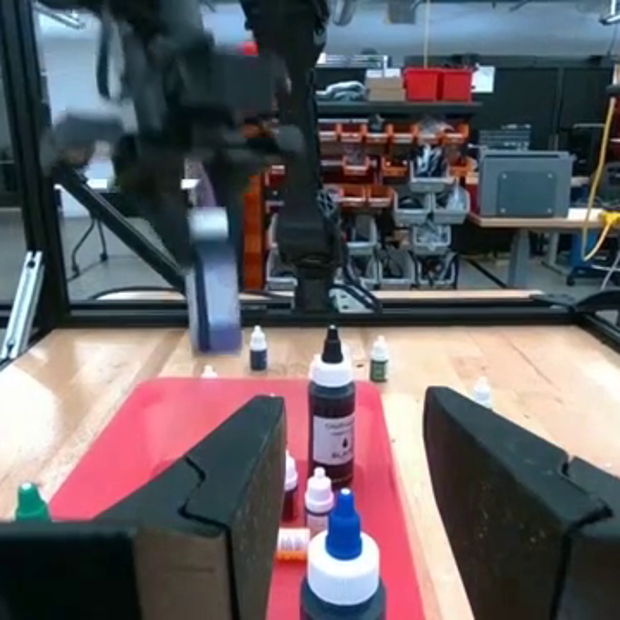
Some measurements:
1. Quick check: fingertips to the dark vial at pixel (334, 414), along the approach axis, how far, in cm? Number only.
20.6
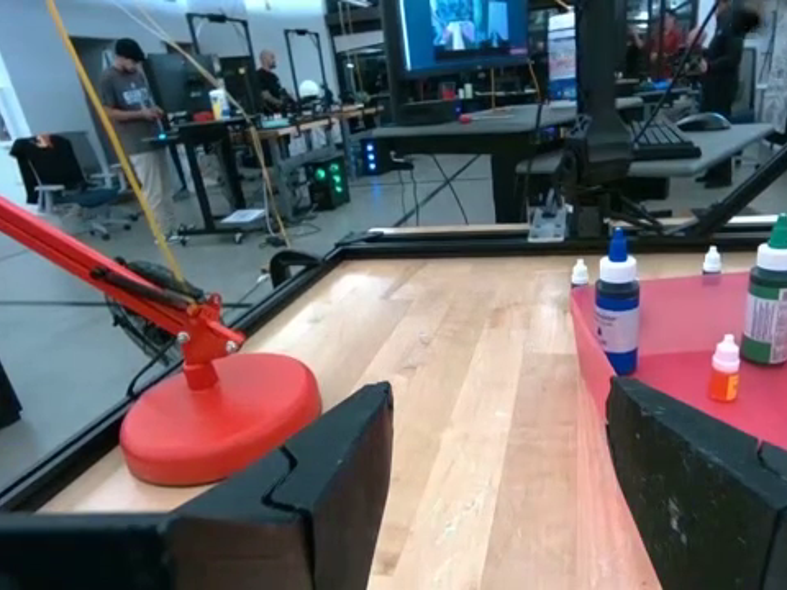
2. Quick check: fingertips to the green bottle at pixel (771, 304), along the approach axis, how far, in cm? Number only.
27.6
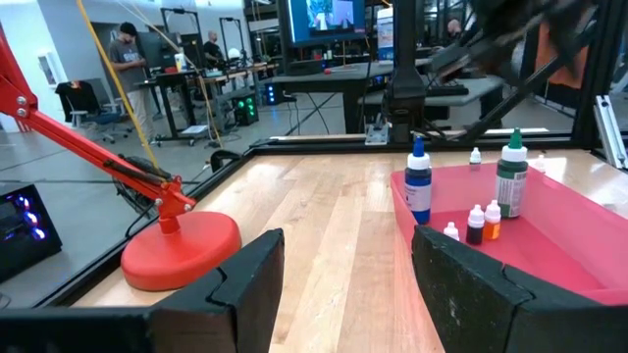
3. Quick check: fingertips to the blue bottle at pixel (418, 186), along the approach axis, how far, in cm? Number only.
28.8
